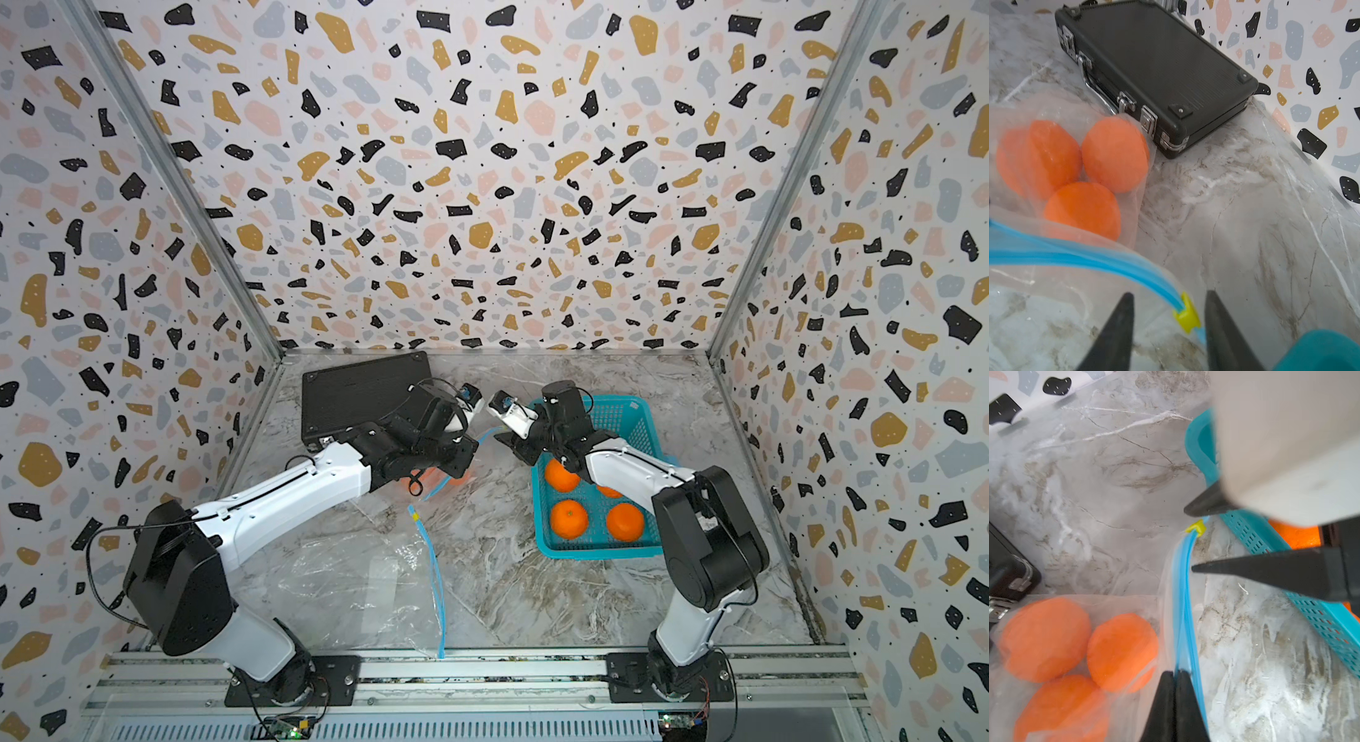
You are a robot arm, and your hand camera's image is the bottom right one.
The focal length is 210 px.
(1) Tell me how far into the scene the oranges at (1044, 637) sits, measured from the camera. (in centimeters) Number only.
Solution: 19.8
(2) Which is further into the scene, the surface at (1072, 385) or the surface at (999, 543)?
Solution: surface at (1072, 385)
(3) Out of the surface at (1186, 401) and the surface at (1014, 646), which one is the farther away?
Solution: surface at (1186, 401)
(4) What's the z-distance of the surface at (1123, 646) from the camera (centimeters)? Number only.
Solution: 19.9
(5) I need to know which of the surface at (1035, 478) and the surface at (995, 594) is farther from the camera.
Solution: surface at (1035, 478)
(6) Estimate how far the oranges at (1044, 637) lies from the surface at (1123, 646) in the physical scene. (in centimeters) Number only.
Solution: 7.6
